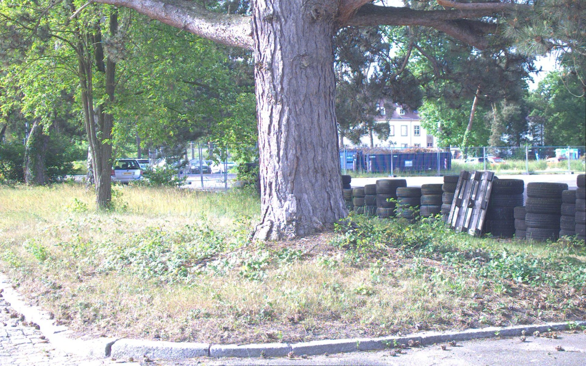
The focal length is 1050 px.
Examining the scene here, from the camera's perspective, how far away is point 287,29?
38.0ft

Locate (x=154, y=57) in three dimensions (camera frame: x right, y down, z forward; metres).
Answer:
(-2.90, -2.59, 22.29)

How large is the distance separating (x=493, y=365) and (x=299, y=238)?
168 inches

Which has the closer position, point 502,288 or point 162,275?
point 502,288

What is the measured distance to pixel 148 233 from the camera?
15.7 m

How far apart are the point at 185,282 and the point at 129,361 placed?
2.26 meters

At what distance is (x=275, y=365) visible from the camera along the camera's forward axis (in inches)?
294

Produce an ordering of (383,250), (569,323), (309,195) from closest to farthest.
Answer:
(569,323)
(383,250)
(309,195)

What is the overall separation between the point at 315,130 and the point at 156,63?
454 inches

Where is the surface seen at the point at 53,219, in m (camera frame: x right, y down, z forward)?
(-4.53, 0.75, 19.93)

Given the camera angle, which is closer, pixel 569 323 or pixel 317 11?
pixel 569 323

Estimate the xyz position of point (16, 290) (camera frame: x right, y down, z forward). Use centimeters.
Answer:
(-306, 124, 1169)

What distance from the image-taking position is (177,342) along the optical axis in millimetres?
7895

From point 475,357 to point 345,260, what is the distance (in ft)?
9.00

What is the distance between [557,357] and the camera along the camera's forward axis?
25.0 ft

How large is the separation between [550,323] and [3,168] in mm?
33320

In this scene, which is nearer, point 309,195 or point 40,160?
point 309,195

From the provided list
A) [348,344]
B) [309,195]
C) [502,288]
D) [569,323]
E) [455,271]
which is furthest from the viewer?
[309,195]

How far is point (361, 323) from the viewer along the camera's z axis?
330 inches

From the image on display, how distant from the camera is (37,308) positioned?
1032 cm

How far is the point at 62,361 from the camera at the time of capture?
316 inches

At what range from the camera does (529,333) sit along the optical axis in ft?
27.7

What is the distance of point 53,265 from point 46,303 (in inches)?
112
